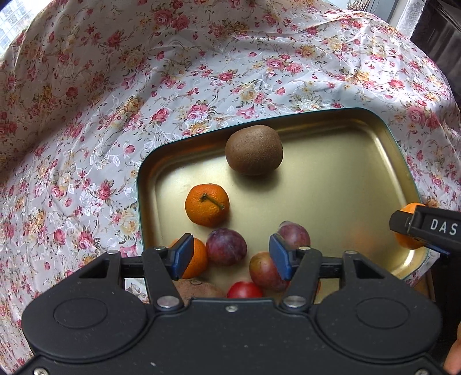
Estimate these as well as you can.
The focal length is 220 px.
Input: How far is it from the kiwi near (253,150) over to the stemmed mandarin near (207,204)?
Options: 20.5cm | 6.7cm | 3.8cm | 11.7cm
Output: 6.7cm
Input: What's the camera's distance to the stemmed mandarin?
Options: 19.5cm | 10.4cm
Output: 19.5cm
Input: I'm about to grab the stemmed mandarin. How wide is it?
Options: 41.0cm | 9.2cm | 19.4cm | 4.3cm
Output: 4.3cm
